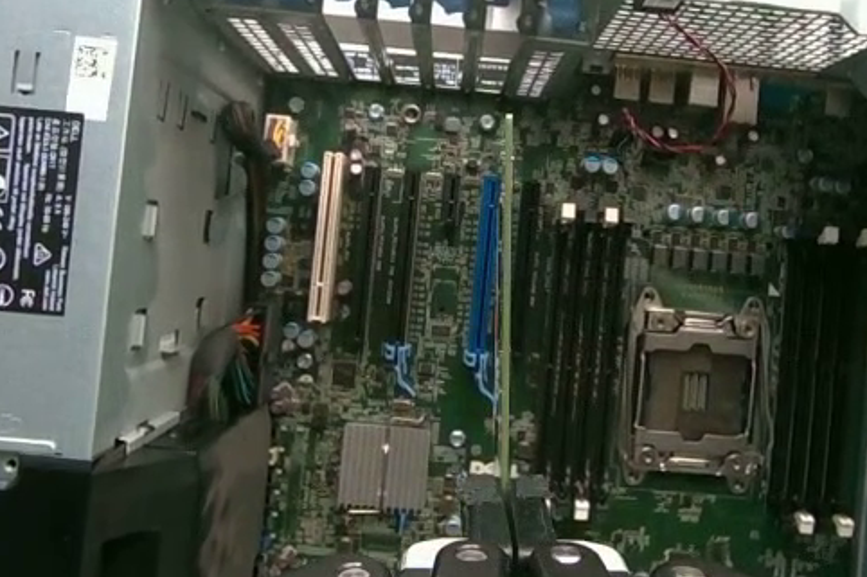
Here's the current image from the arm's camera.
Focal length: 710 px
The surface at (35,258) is 14.4 centimeters above the table.
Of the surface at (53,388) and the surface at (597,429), the surface at (53,388) is higher.
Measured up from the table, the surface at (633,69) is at 2.5 centimeters.
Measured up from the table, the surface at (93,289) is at 14.3 centimeters.
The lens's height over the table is 37.0 centimeters.
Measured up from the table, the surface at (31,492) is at 14.2 centimeters.
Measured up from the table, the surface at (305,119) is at 0.0 centimeters.
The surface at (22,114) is 14.8 centimeters above the table.
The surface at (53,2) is 15.1 centimeters above the table.
